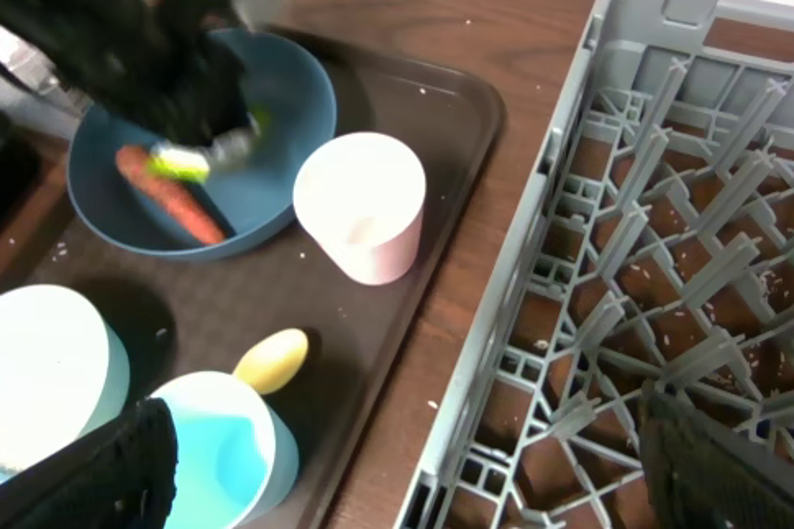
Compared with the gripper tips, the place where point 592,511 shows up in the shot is lower.
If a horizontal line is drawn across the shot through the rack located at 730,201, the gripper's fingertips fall below it.
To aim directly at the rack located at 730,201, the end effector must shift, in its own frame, down.
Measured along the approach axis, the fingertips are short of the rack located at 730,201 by 23 centimetres.
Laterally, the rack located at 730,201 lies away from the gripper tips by 20 centimetres right.
